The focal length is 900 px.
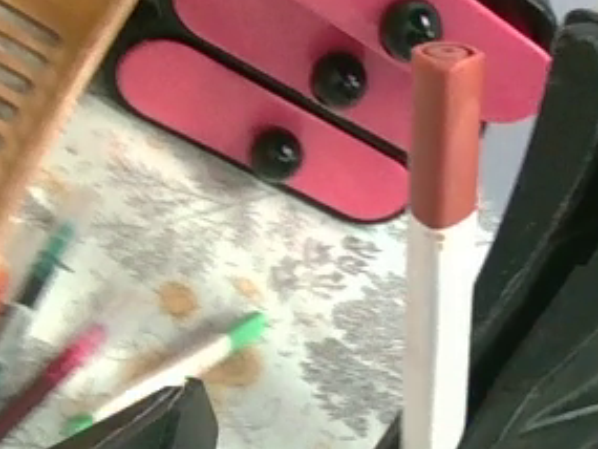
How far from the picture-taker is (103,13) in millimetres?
517

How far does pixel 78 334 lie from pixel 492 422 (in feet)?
0.84

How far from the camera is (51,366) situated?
380 millimetres

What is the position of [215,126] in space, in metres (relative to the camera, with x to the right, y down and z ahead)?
(-0.043, -0.053, 0.518)

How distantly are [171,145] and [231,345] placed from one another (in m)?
0.14

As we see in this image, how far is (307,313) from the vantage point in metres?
0.50

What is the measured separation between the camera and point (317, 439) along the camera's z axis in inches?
17.42

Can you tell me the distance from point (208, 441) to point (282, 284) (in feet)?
1.15

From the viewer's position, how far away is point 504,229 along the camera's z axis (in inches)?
8.14

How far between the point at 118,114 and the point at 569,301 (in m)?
0.37

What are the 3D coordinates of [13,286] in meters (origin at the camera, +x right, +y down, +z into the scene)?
(-0.113, 0.026, 0.398)

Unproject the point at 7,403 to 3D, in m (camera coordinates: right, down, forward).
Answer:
(-0.108, 0.069, 0.367)

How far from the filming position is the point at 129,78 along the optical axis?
50.1 cm

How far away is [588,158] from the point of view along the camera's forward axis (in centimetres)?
19.5

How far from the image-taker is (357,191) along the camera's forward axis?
0.55 metres

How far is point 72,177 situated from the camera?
46.7 centimetres

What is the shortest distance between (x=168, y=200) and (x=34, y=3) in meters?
0.13
